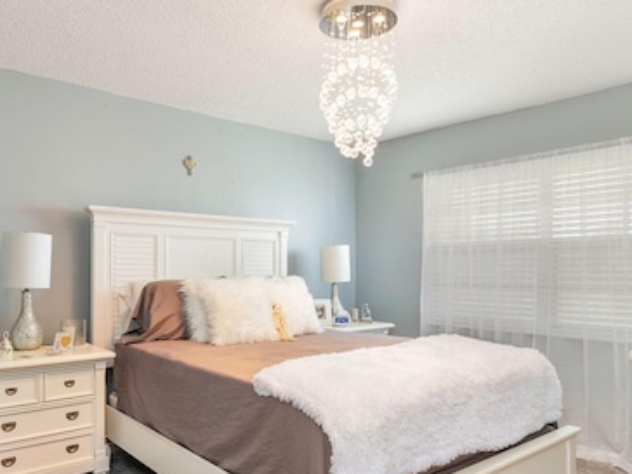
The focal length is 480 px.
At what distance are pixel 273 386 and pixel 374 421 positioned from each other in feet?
1.21

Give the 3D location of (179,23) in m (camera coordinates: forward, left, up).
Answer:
(2.38, 0.69, 1.05)

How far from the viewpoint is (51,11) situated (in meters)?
2.20

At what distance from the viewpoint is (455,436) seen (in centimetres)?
180

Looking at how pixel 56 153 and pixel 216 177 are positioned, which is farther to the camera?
pixel 216 177

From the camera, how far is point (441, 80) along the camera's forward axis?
3274 mm

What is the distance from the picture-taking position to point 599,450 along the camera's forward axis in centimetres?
329

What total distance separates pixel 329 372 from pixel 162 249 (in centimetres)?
191

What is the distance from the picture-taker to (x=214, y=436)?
192 cm

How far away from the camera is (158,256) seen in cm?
325

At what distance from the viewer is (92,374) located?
248 cm

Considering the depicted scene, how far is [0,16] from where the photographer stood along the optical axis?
87.3 inches

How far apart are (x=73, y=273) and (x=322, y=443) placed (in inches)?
87.5

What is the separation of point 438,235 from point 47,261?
3.00 meters

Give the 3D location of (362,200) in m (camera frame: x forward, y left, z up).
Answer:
(4.83, -0.42, 0.34)

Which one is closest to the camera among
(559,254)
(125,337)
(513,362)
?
(513,362)

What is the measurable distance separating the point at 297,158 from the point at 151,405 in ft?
8.70

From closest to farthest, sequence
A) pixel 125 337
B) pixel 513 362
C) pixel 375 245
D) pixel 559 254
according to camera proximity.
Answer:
pixel 513 362 → pixel 125 337 → pixel 559 254 → pixel 375 245

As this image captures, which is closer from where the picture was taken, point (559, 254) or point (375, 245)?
point (559, 254)

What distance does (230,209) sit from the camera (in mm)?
3842

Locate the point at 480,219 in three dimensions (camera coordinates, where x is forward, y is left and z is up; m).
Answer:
(3.94, -1.25, 0.12)

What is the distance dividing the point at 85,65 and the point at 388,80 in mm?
1768

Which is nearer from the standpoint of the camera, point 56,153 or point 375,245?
point 56,153
